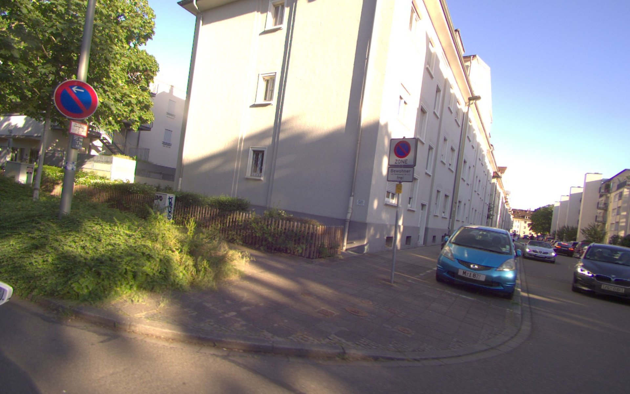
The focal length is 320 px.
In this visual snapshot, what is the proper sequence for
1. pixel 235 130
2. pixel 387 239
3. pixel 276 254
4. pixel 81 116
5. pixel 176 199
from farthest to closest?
1. pixel 235 130
2. pixel 387 239
3. pixel 176 199
4. pixel 276 254
5. pixel 81 116

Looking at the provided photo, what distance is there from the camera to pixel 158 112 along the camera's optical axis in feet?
104

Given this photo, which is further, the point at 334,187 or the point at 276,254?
the point at 334,187

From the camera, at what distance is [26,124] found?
26.4 meters

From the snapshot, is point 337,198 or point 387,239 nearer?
point 337,198

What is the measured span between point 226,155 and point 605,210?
8612 cm

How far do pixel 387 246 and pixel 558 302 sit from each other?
588cm

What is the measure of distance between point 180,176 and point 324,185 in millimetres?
8196

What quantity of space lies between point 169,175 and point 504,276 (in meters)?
22.0

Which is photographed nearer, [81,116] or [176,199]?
[81,116]

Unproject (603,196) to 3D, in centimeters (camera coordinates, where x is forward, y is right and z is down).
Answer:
(7222, 6415, -201)

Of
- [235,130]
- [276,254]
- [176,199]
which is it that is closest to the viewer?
[276,254]

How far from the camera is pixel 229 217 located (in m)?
9.58

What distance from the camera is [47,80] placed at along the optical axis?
8.13 metres

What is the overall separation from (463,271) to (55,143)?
30031 mm

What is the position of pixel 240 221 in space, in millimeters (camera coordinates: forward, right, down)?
(9373, -2215, 439)

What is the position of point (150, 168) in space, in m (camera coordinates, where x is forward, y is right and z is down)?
(21.83, -11.17, -2.41)

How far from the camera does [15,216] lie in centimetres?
512

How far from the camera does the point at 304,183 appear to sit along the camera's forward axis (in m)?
12.1

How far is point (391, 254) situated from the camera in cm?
1181

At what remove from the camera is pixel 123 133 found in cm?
2926

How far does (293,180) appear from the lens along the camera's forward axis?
12.5m

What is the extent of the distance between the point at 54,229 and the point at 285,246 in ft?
15.8
